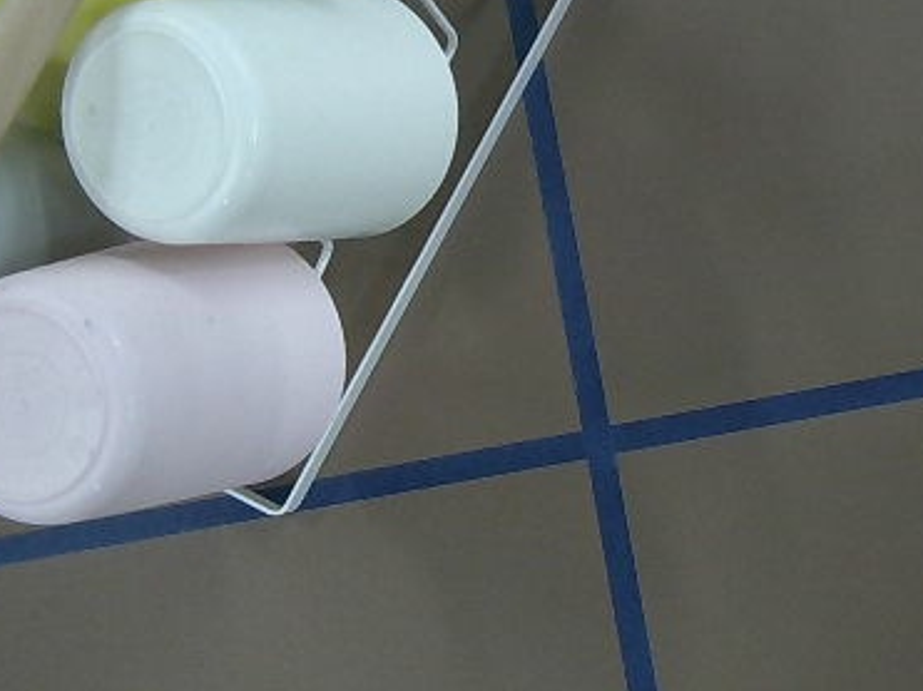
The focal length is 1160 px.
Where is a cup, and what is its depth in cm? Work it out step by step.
Position in the image: (130, 379)
Endpoints: (108, 252), (165, 502)
Size in pixels = sqrt((165 - 108)^2 + (502 - 252)^2) = 256 px
Real size: about 6.1 cm
Depth = focal length * real size / size in pixels = 1160 * 6.1 / 256 = 27.6 cm
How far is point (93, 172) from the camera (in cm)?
27.4
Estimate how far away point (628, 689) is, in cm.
39.6
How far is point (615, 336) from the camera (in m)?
0.413
